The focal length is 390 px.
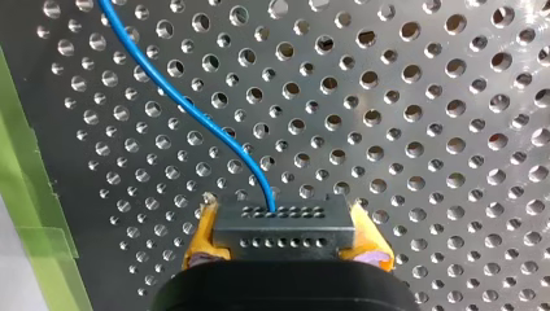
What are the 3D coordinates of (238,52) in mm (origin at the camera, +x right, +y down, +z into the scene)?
(-20, -59, 202)

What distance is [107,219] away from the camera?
261 mm

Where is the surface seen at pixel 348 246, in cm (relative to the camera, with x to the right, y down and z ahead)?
(2.0, 2.2, 10.9)

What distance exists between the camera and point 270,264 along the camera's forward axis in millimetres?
82

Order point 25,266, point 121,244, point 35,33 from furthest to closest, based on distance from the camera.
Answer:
point 25,266
point 121,244
point 35,33

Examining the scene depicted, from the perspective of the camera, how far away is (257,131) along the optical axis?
0.221m

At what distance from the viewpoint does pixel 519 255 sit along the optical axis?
0.734ft

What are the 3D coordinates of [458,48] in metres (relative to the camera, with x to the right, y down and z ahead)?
(0.086, -0.056, 0.185)

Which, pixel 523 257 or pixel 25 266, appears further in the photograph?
pixel 25 266

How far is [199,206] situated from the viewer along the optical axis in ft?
0.803

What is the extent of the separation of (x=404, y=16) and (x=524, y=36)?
55 millimetres

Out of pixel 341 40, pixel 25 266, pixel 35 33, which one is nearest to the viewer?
pixel 341 40

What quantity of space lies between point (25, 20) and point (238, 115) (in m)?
0.127

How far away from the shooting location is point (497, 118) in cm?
19.5

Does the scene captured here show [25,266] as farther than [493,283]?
Yes

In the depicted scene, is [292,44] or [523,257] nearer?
[292,44]

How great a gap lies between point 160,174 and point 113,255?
3.12 inches

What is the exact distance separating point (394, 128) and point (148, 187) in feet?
0.497

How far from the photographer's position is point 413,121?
0.663 feet

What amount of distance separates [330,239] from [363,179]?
117 mm

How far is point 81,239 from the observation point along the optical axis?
0.272 m

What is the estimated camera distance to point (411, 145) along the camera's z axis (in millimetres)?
212

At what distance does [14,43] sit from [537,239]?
31.3 cm
